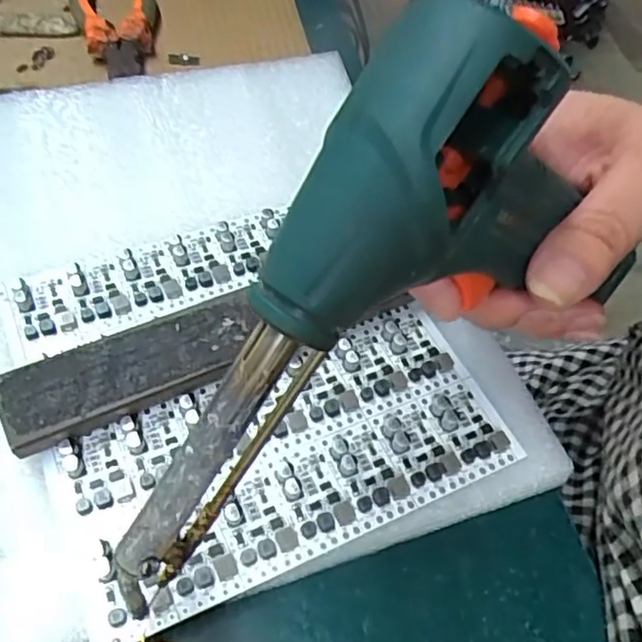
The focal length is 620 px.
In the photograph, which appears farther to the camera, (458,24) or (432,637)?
(432,637)

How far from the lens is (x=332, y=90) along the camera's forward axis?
14.32 inches

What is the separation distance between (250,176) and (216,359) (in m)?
0.12

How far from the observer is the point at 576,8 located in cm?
176.3

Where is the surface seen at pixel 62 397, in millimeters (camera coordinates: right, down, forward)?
(-94, 28, 224)

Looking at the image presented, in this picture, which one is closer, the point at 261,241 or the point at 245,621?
the point at 245,621

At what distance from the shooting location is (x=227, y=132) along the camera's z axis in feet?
1.11

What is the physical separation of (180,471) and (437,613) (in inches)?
4.97

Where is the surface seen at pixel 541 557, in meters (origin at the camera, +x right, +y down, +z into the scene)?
(0.088, 0.095, 0.250)

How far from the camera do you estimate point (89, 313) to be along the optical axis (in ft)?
0.87

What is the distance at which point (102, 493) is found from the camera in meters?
0.22

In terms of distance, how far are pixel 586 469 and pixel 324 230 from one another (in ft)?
0.78

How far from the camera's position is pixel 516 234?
0.597 ft

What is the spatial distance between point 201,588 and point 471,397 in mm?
133

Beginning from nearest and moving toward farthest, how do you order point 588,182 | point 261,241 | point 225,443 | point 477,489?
1. point 225,443
2. point 588,182
3. point 477,489
4. point 261,241

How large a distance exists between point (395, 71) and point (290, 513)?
0.514ft

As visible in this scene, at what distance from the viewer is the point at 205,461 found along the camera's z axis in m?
0.17

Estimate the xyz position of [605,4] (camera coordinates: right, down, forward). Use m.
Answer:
(0.800, -0.888, 1.813)

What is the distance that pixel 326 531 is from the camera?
226 mm

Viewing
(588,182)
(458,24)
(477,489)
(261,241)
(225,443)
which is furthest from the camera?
(261,241)

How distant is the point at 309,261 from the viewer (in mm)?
148

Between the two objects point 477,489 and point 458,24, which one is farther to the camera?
point 477,489

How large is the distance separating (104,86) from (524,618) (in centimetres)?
32.0
